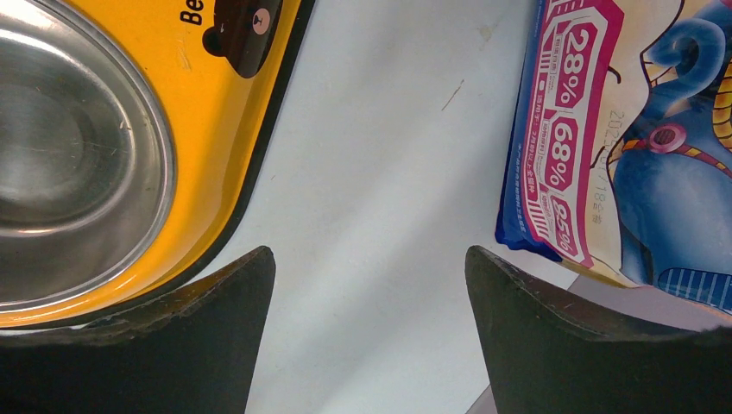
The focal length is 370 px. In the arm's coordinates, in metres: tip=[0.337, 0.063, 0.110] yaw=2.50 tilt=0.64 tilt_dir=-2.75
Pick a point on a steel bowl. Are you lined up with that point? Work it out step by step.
Steel bowl: pixel (87, 168)
Going straight down, the gripper lands at: (312, 184)
Gap right in the picture ≈ -0.118 m
Gap up in the picture ≈ 0.024 m
Picture right, in the arm's axes = (cos(yaw), sin(yaw)) = (cos(2.50), sin(2.50)) = (-0.801, 0.598)
Picture up, in the arm's axes = (-sin(yaw), cos(yaw)) = (-0.598, -0.801)
Move = gap right × picture right + gap up × picture up = -0.118 × (-0.801, 0.598) + 0.024 × (-0.598, -0.801) = (0.080, -0.090) m
Target = tip + move = (0.337, 0.063) + (0.080, -0.090) = (0.417, -0.027) m
Distance to move = √(0.080² + (-0.090)²) = 0.120 m
Lined up (within 0.02 m)? 0.120 ≥ 0.02, so no
